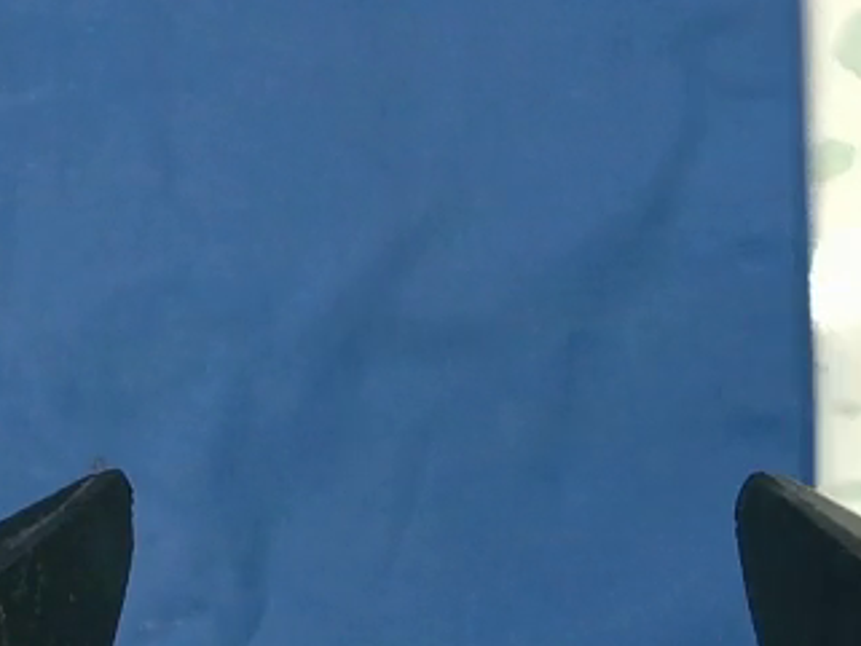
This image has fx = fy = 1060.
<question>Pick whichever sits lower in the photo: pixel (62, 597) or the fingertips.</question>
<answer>In the photo, pixel (62, 597) appears lower than the fingertips.</answer>
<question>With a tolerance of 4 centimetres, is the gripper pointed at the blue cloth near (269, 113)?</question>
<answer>nope</answer>
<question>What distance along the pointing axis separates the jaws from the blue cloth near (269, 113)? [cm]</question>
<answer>17.0 centimetres more.</answer>
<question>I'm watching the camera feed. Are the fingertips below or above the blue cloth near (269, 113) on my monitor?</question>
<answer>The fingertips appear below the blue cloth near (269, 113) in the image.</answer>
